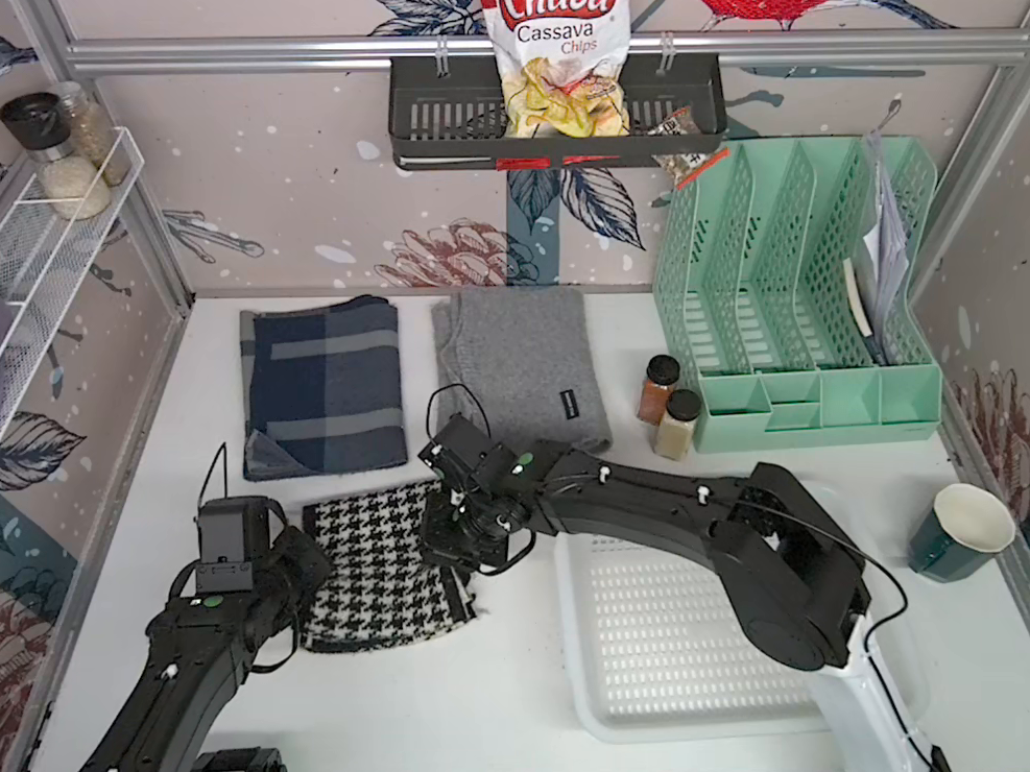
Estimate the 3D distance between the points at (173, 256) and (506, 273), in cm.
53.8
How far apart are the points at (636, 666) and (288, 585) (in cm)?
39.4
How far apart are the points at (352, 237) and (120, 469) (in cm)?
48.7
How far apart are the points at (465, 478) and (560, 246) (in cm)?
59.6
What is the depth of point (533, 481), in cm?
68.2
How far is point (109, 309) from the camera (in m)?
1.117
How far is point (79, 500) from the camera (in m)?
1.007
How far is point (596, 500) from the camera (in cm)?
64.7
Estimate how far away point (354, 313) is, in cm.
119.2
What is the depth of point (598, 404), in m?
1.044
